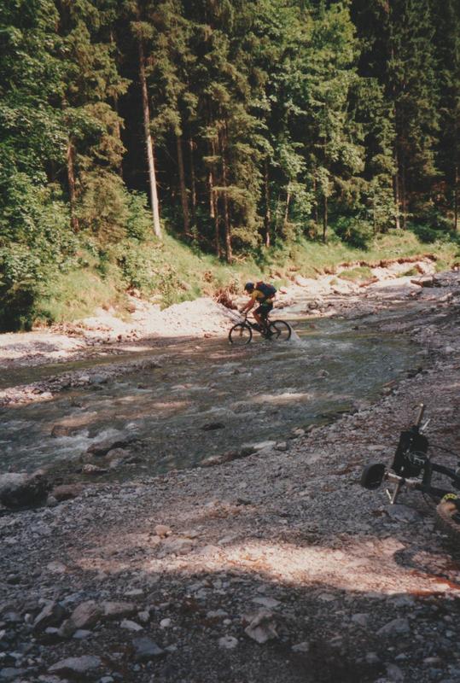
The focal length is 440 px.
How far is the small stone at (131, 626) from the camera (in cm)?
321.6
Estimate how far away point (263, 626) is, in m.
3.055
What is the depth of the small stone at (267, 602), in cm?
338.5
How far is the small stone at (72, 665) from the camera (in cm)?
284.0
